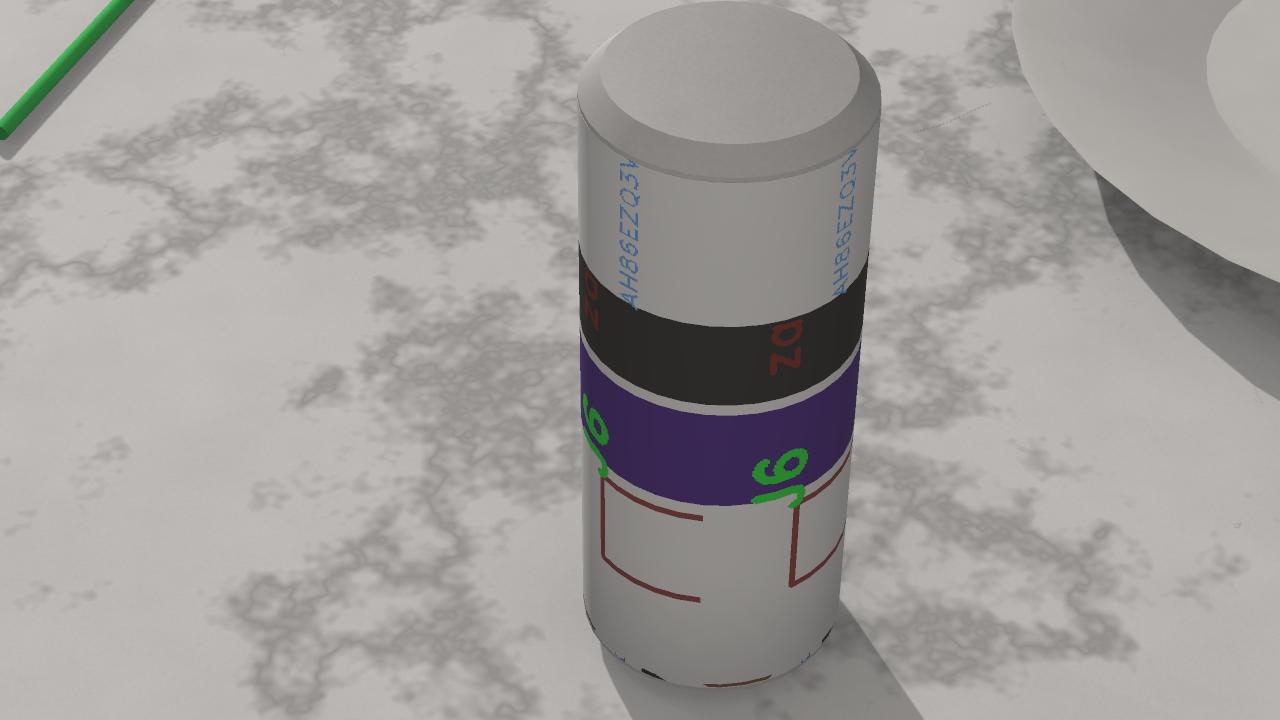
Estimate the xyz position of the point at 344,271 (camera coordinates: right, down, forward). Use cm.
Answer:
(-7.3, -2.2, 58.6)

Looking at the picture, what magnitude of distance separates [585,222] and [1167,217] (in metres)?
0.20

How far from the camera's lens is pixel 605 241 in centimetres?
41.7

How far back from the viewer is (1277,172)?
2.012 ft

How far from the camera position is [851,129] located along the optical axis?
0.40 metres

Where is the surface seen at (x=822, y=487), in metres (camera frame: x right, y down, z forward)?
(0.035, 0.024, 0.452)

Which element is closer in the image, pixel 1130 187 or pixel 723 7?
pixel 723 7

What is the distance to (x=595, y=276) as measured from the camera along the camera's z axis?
1.396 feet

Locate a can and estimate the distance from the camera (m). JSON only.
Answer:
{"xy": [720, 335], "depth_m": 0.416}

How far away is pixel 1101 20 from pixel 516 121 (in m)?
0.16

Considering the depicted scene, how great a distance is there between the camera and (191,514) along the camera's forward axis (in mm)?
520

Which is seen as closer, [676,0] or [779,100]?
[779,100]

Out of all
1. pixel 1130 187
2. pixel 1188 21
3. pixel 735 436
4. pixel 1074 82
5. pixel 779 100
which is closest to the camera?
pixel 779 100

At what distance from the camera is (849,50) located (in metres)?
0.42

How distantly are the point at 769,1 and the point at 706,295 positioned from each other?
0.29 meters

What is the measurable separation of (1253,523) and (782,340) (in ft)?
0.50

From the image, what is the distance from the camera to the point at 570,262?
589mm

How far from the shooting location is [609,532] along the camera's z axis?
0.46 metres
